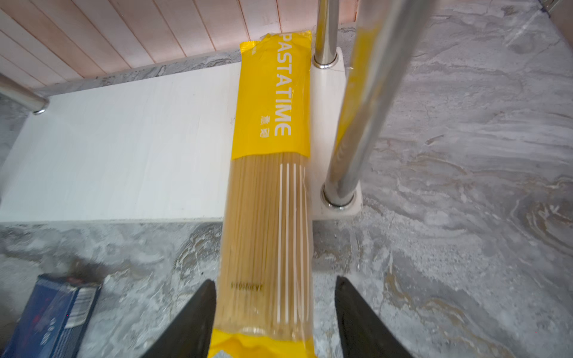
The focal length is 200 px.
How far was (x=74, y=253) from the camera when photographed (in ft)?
0.98

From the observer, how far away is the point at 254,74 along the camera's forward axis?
22.2 centimetres

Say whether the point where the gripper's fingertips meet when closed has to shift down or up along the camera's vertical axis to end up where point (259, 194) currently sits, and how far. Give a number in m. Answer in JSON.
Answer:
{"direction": "up", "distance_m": 0.035}

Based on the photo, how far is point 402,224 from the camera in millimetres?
225

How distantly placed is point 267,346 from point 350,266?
0.404 feet

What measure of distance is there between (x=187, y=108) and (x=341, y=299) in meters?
0.26

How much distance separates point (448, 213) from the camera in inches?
8.64

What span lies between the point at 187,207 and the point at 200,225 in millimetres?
68

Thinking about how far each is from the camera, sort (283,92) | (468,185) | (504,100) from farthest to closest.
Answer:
1. (504,100)
2. (468,185)
3. (283,92)

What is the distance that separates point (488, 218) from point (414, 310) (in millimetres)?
121

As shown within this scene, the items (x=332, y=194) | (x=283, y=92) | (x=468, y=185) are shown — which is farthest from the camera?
(x=468, y=185)

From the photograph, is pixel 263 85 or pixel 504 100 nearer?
pixel 263 85

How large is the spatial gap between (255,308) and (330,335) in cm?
11.4

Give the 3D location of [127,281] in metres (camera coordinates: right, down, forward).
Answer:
(-0.191, 0.131, 0.265)

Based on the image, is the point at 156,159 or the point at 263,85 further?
the point at 156,159

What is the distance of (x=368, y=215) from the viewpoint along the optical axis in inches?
9.25

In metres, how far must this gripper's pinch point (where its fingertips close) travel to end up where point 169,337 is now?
0.04

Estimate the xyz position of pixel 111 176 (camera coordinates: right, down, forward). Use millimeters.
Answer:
(-200, 1, 249)

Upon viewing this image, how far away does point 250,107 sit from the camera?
20.8cm

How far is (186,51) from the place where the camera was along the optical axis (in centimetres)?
42.7

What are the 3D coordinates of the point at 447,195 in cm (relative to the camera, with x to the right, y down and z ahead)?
(19.9, 2.2, 22.5)

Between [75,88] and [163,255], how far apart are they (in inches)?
17.86

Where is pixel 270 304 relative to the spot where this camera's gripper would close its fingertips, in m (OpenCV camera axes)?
(0.000, 0.035, 0.048)

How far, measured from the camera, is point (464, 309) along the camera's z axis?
0.19m

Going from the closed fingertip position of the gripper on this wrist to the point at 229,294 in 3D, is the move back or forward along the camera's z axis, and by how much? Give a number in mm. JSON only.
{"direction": "forward", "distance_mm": 58}

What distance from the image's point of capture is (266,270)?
150mm
